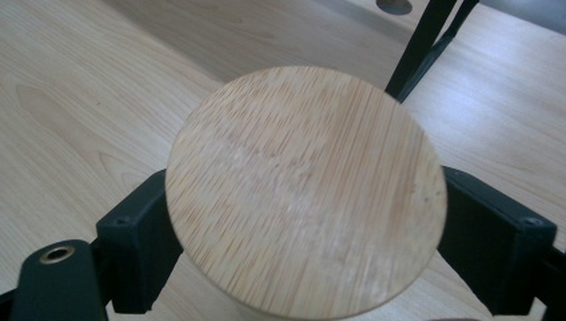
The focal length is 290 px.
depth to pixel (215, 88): 336 millimeters
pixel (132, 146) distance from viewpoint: 290 millimeters
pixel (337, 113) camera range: 78 millimeters
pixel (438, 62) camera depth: 360 millimeters
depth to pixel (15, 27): 395 millimeters
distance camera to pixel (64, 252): 63 millimeters
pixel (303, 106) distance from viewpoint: 79 millimeters
